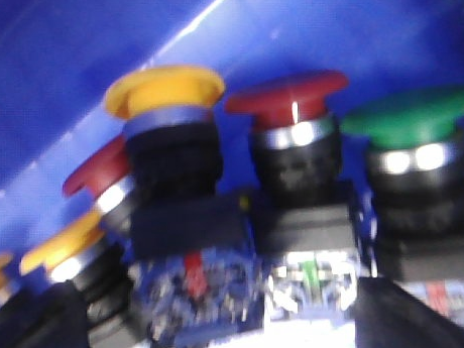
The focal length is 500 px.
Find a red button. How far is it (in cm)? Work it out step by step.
Location: (287, 88)
Edge pixels: (239, 113), (342, 89)
Size in pixels = sqrt((342 - 239)^2 + (113 - 89)^2) = 106 px
True size ≈ 3.0 cm
Depth = focal length * true size / size in pixels = 500 * 3.0 / 106 = 14.2 cm
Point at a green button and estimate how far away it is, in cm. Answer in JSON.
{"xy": [411, 116], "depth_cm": 13.4}
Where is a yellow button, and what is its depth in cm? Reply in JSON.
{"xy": [162, 88], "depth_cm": 15.7}
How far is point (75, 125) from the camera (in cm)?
19.7
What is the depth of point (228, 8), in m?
0.174
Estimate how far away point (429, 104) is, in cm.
13.6
